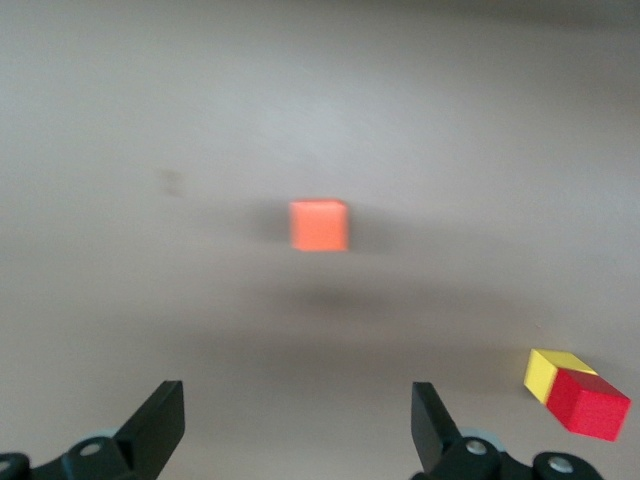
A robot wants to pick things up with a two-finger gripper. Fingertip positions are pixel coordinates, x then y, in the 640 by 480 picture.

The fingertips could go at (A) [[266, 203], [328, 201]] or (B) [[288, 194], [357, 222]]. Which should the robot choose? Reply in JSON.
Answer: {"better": "B", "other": "finger_hits_object"}

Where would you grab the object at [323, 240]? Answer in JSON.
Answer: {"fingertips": [[290, 223], [352, 222]]}

